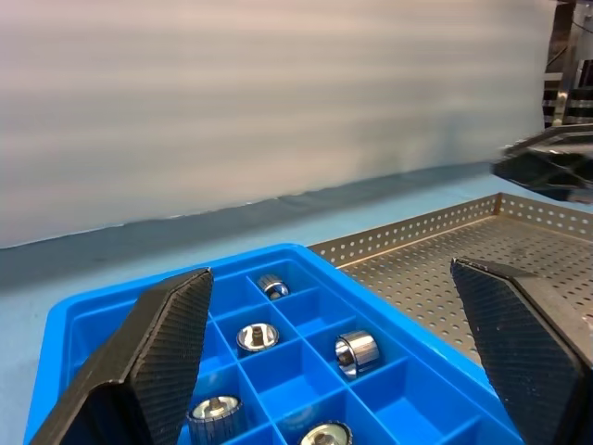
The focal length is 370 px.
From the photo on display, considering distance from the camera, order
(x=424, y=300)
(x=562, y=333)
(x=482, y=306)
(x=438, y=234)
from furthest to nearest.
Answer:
(x=438, y=234) → (x=424, y=300) → (x=482, y=306) → (x=562, y=333)

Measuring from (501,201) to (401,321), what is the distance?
436 mm

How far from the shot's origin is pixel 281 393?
10.23 inches

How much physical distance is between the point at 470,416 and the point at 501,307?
16.1cm

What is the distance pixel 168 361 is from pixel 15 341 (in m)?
0.359

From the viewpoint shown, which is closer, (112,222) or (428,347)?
(428,347)

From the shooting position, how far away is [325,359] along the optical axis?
28.0 cm

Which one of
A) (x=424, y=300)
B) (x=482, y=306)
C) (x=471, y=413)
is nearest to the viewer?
(x=482, y=306)

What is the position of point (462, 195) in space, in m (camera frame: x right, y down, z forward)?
(0.323, -0.059, 0.706)

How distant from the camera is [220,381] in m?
0.239

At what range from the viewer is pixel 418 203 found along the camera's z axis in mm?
673

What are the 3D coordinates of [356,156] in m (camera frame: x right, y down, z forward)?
(0.130, -0.150, 0.796)

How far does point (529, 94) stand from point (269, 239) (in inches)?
34.24

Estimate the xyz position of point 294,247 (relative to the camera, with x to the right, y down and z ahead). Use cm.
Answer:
(-0.2, 2.3, 37.4)

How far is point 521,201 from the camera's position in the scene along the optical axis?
55.8 cm

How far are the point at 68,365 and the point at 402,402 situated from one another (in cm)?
22.1

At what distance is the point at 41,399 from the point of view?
0.196 metres

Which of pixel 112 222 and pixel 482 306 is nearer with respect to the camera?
pixel 482 306

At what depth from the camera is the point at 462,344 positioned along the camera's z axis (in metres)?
0.298

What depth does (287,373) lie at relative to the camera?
268 millimetres

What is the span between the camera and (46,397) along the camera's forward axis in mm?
197

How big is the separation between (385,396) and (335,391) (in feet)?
0.151

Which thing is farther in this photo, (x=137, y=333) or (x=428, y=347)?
(x=428, y=347)
